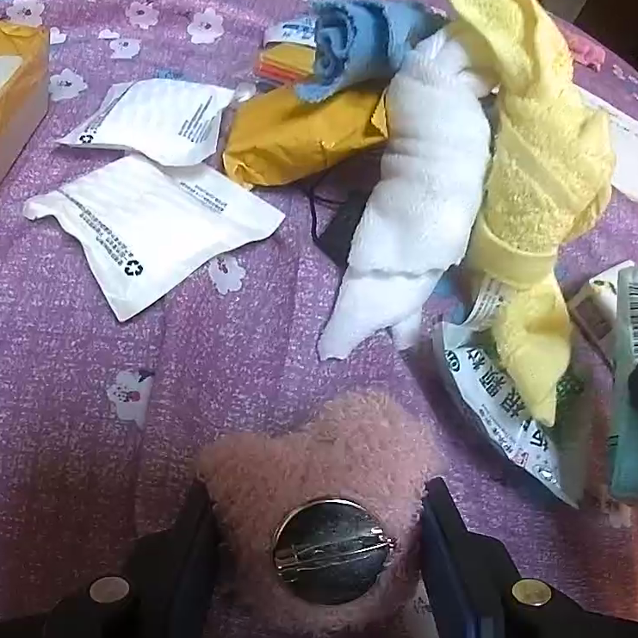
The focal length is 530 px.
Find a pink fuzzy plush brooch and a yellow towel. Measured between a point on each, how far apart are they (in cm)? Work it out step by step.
Pink fuzzy plush brooch: pixel (326, 446), depth ≈ 11.3 cm
Yellow towel: pixel (541, 136), depth ≈ 16.2 cm
Gap in the image plane ≈ 12.2 cm
Depth gap = 16.2 − 11.3 = 4.9 cm
Straight-line distance = √(gap in the image plane² + depth gap²) = √(12.2² + 4.9²) = 13.1 cm
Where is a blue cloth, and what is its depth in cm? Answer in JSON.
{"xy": [361, 41], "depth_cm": 16.6}
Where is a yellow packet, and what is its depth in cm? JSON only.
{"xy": [300, 136], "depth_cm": 19.3}
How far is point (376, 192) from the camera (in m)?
0.188
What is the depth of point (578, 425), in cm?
17.0
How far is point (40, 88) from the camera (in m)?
0.193
